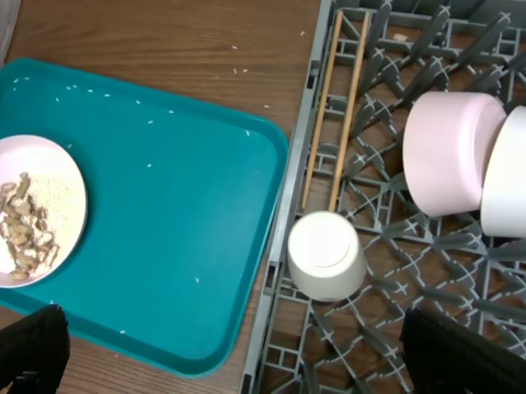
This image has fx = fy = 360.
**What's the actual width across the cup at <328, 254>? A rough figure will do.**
6 centimetres

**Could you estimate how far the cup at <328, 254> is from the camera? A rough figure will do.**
29 centimetres

